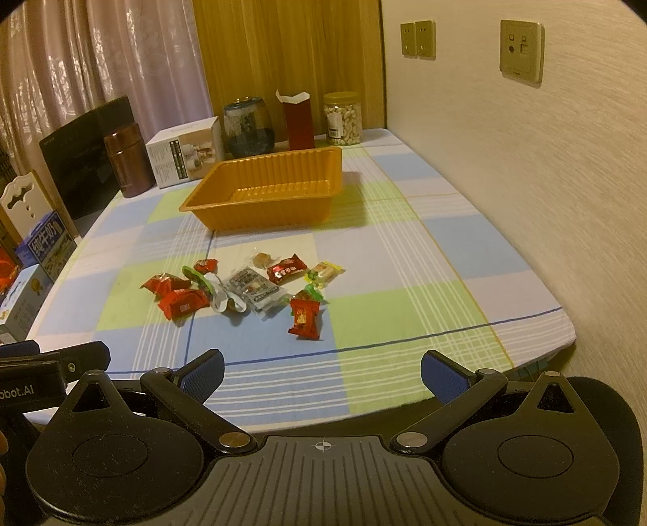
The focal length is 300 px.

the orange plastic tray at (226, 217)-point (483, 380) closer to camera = point (483, 380)
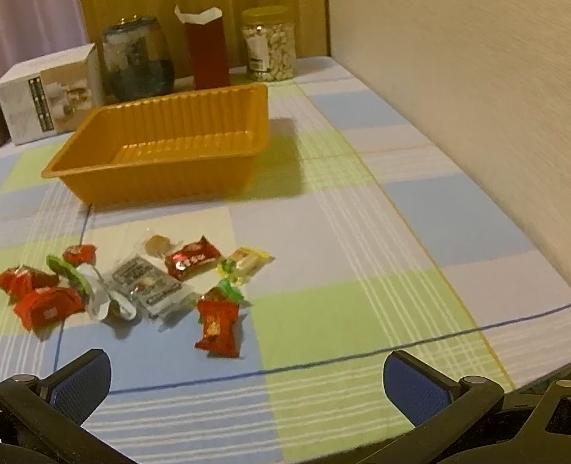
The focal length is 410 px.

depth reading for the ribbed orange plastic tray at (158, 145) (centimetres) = 61.5
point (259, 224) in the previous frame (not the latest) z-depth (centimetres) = 50.2
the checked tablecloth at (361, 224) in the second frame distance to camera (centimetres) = 43.8
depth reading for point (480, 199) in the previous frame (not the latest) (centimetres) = 48.1
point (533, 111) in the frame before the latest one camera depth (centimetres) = 28.2
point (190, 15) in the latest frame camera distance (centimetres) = 71.4
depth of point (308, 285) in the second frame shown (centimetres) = 37.4
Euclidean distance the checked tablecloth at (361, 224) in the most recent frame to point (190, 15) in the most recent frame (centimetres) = 55.2
